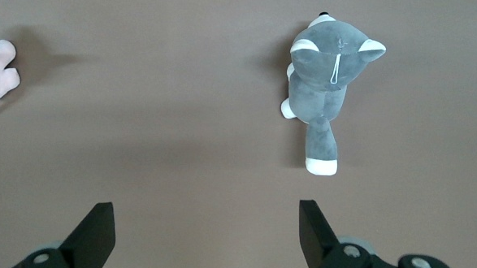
Q: Before approaching the husky located at 324,88, how far must I move horizontally and vertically to be lined up (millimetres)?
A: right by 169 and up by 26
Q: How far away along the pointing direction is the husky located at 324,88 from the gripper fingertips (millimetres)?
A: 342
